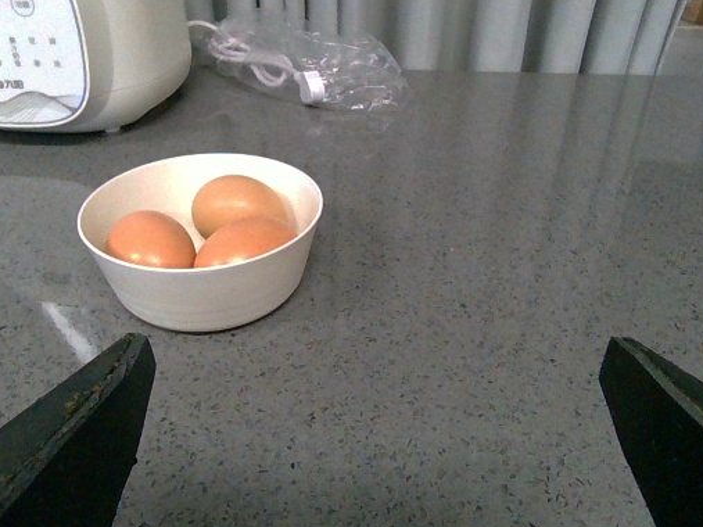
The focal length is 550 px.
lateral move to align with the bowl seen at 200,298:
Left 6.1 centimetres
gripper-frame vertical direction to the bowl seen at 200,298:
Down
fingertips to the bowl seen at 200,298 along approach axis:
11.4 centimetres
